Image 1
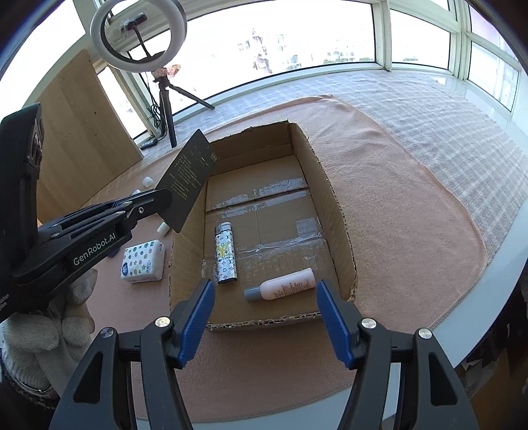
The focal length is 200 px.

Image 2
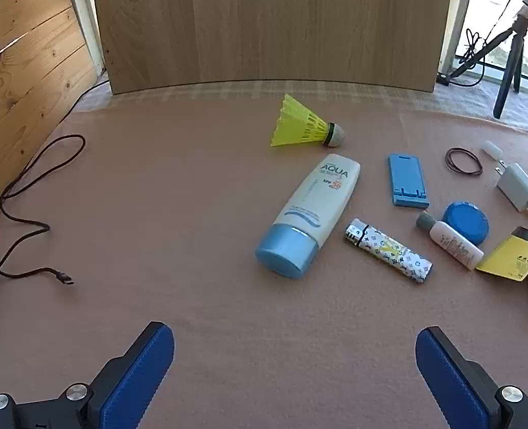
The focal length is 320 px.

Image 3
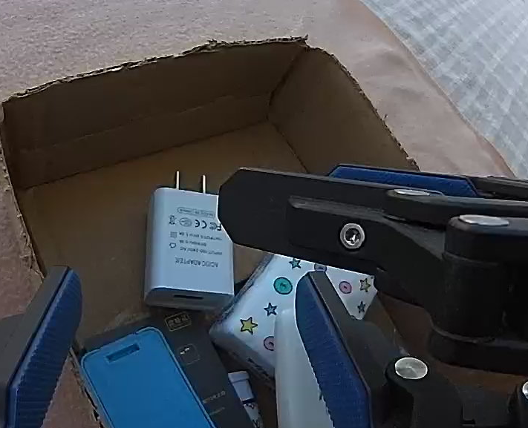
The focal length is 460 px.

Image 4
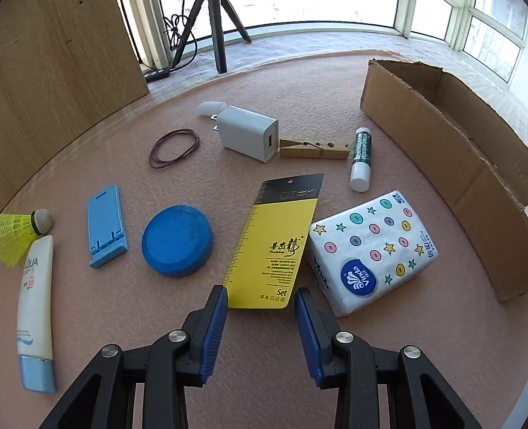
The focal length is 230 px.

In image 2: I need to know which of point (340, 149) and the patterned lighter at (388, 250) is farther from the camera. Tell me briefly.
Point (340, 149) is further away.
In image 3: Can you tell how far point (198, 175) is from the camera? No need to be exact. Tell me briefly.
23 cm.
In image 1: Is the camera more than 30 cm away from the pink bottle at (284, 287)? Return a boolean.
false
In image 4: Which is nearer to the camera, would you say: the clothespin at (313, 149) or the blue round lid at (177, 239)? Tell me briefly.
That would be the blue round lid.
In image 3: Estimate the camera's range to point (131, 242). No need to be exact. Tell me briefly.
Maybe 20 cm.
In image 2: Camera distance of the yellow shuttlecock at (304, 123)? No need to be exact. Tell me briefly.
Maybe 33 cm.
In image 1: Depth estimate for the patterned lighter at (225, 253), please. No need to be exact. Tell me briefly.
Depth: 24 cm.
